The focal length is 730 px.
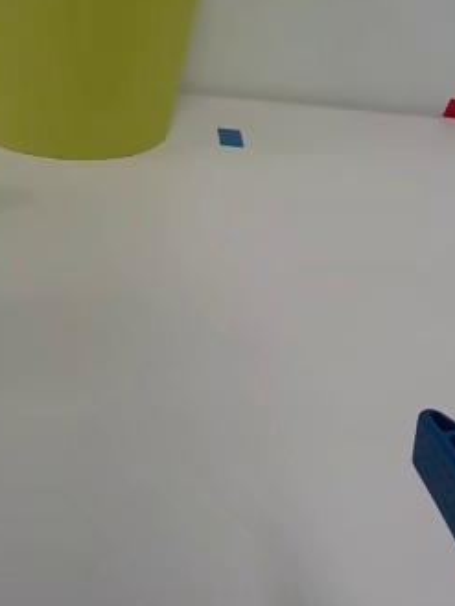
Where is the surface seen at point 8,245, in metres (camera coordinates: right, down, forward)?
(-0.120, -0.031, 0.384)

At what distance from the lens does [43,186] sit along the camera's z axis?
0.45 m

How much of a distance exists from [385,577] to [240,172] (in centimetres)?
32.3

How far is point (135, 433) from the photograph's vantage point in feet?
0.94

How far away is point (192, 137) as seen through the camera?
0.56m

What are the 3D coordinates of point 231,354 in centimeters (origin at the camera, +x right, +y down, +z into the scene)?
(0.1, 2.3, 33.9)

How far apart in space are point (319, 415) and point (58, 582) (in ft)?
0.43

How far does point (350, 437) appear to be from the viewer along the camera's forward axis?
308 mm

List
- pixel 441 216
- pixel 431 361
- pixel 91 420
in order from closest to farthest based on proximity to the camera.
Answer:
1. pixel 91 420
2. pixel 431 361
3. pixel 441 216

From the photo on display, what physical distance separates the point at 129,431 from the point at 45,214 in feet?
0.60

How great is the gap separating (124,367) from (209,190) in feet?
0.65

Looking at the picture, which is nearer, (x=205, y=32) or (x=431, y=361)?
(x=431, y=361)

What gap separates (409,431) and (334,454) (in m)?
0.04

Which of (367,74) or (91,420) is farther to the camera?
(367,74)

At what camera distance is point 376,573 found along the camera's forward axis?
25.5cm

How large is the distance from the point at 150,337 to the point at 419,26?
0.45m

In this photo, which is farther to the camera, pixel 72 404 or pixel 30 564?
pixel 72 404

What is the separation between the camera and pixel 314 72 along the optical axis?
65.9cm

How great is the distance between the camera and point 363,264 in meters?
0.43

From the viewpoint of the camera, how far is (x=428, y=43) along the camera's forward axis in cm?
65.3

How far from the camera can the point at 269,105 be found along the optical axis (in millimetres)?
651

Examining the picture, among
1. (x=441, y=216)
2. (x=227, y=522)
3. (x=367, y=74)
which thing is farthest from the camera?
(x=367, y=74)

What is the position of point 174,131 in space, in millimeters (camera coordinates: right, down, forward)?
(-42, -136, 565)
